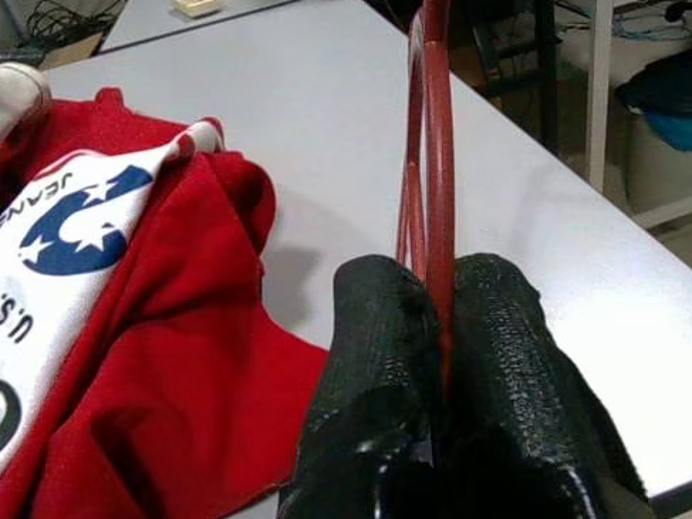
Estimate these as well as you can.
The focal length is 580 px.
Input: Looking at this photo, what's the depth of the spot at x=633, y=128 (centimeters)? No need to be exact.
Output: Approximately 121 centimeters.
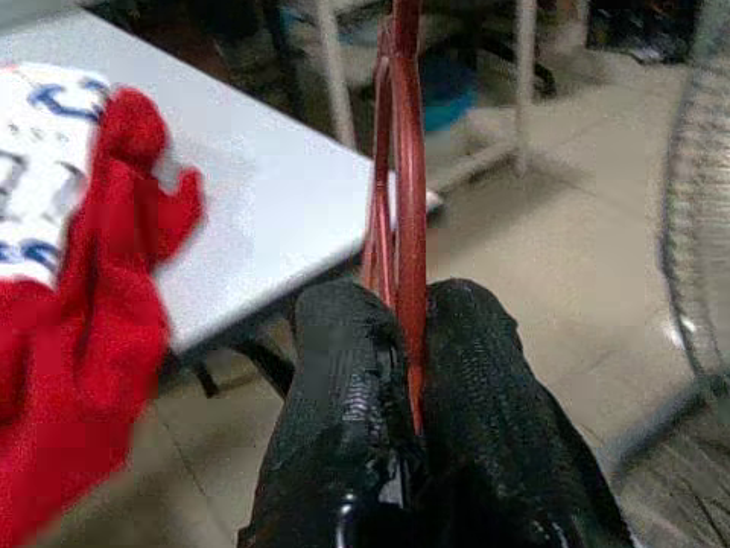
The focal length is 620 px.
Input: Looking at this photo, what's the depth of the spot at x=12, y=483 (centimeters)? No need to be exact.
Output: Approximately 21 centimeters.
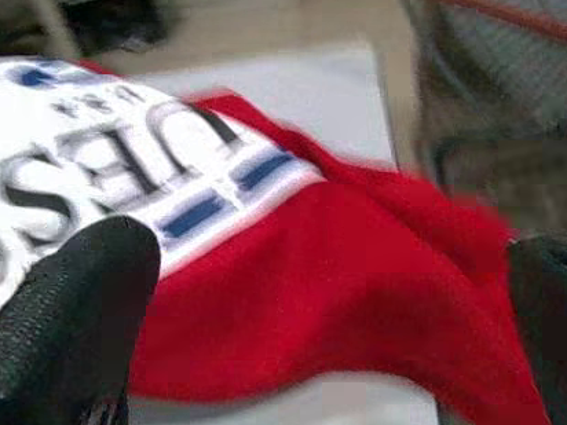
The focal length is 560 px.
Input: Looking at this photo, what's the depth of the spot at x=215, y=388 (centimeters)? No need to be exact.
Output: Approximately 17 centimeters.
